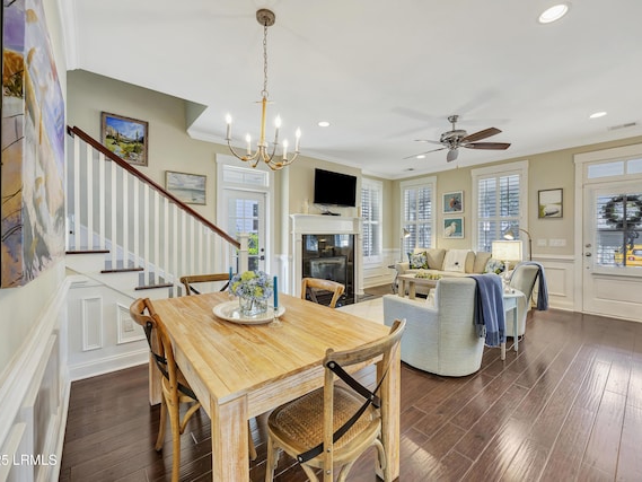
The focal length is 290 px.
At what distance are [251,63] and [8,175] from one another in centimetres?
216

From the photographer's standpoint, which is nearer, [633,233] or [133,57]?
[133,57]

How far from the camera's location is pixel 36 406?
1109mm

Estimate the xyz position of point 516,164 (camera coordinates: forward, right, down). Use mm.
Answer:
(5142, 3576, -1406)

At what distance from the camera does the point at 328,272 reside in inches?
216

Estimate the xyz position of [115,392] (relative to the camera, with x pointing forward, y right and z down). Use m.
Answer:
(2.32, -1.63, 1.20)

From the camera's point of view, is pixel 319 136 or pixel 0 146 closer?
pixel 0 146

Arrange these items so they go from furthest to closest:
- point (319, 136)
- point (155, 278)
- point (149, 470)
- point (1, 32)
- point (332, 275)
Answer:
point (332, 275) > point (319, 136) > point (155, 278) > point (149, 470) > point (1, 32)

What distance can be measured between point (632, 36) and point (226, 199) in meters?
4.51

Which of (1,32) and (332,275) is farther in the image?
(332,275)

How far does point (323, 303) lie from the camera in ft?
16.7

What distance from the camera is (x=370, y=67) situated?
8.17 feet

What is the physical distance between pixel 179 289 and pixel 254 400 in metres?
2.43

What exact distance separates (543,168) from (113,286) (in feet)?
20.8

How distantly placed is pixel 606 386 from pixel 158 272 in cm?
413

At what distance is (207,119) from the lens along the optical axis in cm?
364

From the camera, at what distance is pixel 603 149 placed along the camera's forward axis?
166 inches

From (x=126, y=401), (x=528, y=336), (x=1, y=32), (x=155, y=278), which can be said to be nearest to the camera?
(x=1, y=32)

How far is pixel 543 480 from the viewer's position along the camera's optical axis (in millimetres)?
1444

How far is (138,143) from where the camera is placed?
3.71 metres

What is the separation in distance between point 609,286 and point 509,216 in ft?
5.80

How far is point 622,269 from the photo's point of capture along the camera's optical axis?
13.3 ft

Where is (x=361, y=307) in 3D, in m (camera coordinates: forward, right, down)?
(4.87, 0.70, 1.14)
